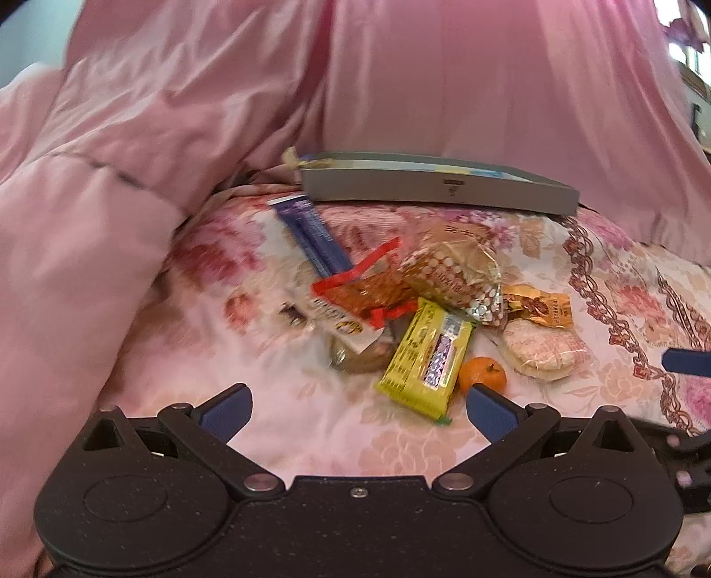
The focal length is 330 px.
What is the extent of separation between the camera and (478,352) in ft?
0.880

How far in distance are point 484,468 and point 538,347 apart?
0.706 ft

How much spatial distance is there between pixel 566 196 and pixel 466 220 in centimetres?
14.7

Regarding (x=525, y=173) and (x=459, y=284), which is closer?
(x=459, y=284)

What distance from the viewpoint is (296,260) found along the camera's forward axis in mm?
333

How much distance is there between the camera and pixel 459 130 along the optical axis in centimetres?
53.6

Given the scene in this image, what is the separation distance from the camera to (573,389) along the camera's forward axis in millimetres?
230

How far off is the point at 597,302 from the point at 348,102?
0.485 metres

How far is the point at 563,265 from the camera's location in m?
0.350

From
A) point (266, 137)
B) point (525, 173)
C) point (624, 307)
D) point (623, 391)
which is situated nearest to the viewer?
point (623, 391)

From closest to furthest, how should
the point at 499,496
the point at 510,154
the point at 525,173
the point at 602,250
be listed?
the point at 499,496
the point at 602,250
the point at 525,173
the point at 510,154

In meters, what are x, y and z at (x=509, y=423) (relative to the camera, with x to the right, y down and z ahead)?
(0.049, 0.038, 0.095)

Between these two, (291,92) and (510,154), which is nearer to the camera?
(291,92)

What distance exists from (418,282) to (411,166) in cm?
35.7

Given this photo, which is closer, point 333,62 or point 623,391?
point 623,391

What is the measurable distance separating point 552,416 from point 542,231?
1.086 feet

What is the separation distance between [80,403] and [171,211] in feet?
0.666

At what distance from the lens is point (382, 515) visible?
51mm

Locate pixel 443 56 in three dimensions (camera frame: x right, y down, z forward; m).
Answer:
(0.149, -0.438, 0.449)

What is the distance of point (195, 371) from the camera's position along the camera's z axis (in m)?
0.238

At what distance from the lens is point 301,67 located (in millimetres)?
437

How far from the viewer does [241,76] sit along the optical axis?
42.2cm

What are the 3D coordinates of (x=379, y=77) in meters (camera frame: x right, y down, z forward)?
(0.035, -0.383, 0.459)
